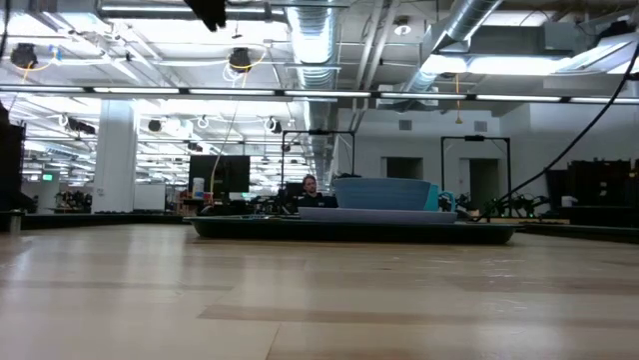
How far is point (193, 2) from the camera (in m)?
0.527
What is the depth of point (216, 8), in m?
0.513
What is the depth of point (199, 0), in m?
0.533
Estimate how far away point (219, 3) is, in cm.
51.3
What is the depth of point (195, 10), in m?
0.533
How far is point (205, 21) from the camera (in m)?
0.540
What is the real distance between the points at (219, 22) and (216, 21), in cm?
0.5
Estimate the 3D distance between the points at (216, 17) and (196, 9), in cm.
4.2
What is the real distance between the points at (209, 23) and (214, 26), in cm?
0.9
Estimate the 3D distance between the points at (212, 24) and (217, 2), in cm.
4.6
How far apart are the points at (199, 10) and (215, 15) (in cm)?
4.0
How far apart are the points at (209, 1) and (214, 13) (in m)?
0.018
